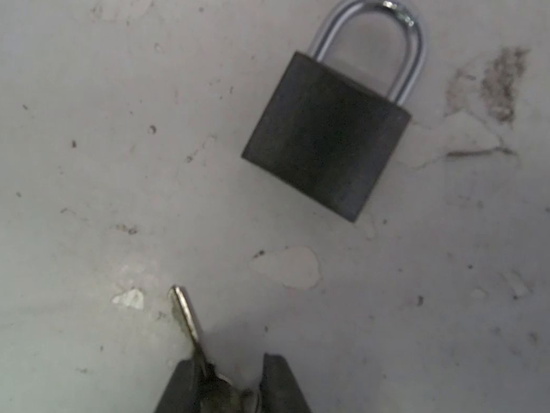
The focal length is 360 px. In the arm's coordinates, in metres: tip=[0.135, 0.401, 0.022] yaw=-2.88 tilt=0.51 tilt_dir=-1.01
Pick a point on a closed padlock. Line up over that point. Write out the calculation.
Closed padlock: pixel (327, 132)
Going straight down, the gripper lands at: (228, 367)
Gap right in the image ≈ 0.026 m
Gap up in the image ≈ 0.059 m
Image right, in the arm's axes = (cos(yaw), sin(yaw)) = (cos(-2.88), sin(-2.88)) = (-0.966, -0.259)
Image up, in the arm's axes = (-sin(yaw), cos(yaw)) = (0.259, -0.966)
Move = gap right × image right + gap up × image up = 0.026 × (-0.966, -0.259) + 0.059 × (0.259, -0.966) = (-0.010, -0.064) m
Goal = tip + move = (0.135, 0.401) + (-0.010, -0.064) = (0.125, 0.337) m
Distance to move = √((-0.010)² + (-0.064)²) = 0.065 m
Lined up to begin with (within 0.02 m)? 0.065 ≥ 0.02, so no
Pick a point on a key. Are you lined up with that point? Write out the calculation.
Key: pixel (186, 316)
Going straight down, the gripper lands at: (228, 367)
Gap right in the image ≈ -0.011 m
Gap up in the image ≈ 0.013 m
Image right, in the arm's axes = (cos(yaw), sin(yaw)) = (cos(-2.88), sin(-2.88)) = (-0.966, -0.259)
Image up, in the arm's axes = (-sin(yaw), cos(yaw)) = (0.259, -0.966)
Move = gap right × image right + gap up × image up = -0.011 × (-0.966, -0.259) + 0.013 × (0.259, -0.966) = (0.014, -0.010) m
Goal = tip + move = (0.135, 0.401) + (0.014, -0.010) = (0.149, 0.391) m
Distance to move = √(0.014² + (-0.010)²) = 0.017 m
Lined up (within 0.02 m)? 0.017 < 0.02, so yes
